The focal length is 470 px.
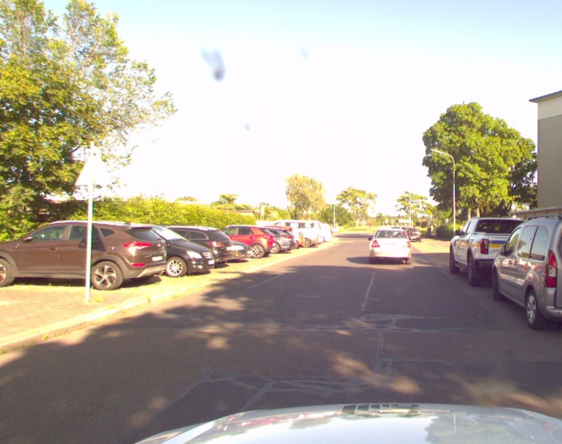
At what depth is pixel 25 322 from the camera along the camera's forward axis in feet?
27.3

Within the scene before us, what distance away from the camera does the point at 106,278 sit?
12.4 meters

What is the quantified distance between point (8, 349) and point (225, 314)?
10.3 ft

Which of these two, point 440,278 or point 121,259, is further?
point 440,278

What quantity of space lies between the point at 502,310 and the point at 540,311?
184cm

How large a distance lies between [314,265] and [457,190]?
34.0m

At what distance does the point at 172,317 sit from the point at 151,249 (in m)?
4.43

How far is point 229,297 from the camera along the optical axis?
35.6 ft

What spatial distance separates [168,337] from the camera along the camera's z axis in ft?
23.2

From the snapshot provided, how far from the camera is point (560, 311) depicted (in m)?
6.14

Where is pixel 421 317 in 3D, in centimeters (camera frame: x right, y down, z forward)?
(244, 162, 781)

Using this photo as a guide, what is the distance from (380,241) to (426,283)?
5.12 metres

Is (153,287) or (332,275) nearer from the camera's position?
(153,287)

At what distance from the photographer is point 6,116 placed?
1864 cm

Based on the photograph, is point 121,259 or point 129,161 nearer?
point 121,259

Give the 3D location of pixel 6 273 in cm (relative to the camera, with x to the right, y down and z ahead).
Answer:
(-633, 122, 1284)

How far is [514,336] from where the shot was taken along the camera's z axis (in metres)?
6.30

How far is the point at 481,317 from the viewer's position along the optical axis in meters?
7.74

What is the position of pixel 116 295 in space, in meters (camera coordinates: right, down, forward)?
(-3.34, 1.55, 10.96)

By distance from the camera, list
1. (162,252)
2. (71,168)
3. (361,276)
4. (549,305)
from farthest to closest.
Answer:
(71,168) → (361,276) → (162,252) → (549,305)

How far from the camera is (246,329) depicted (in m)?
7.38

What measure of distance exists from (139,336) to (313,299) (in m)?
3.86

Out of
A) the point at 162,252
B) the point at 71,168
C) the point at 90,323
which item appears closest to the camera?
the point at 90,323
